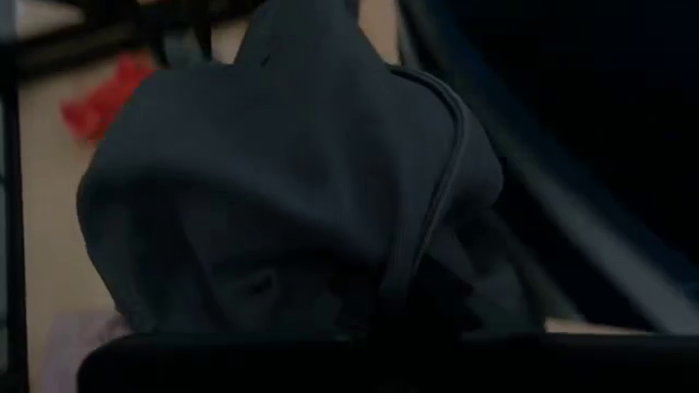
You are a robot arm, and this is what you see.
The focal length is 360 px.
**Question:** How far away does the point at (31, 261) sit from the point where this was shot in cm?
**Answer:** approx. 42.4 cm

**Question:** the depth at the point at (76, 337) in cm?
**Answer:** approx. 38.6 cm

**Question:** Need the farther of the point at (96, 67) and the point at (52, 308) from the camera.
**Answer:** the point at (96, 67)

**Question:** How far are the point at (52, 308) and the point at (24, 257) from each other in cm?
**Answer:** approx. 8.1 cm

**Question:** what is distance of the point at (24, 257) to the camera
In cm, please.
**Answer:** approx. 42.5 cm

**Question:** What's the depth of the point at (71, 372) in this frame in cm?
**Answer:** approx. 37.2 cm

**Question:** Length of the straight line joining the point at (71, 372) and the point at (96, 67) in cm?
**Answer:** approx. 42.1 cm

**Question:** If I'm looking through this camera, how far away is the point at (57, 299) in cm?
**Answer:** approx. 40.6 cm

